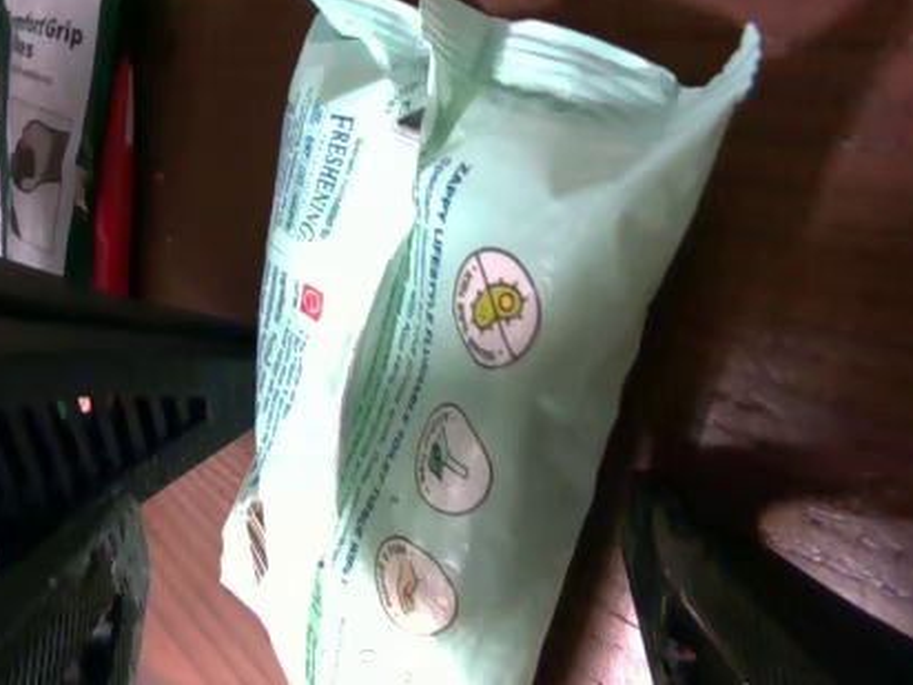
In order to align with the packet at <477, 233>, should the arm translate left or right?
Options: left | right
right
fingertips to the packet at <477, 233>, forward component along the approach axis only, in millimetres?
5 mm
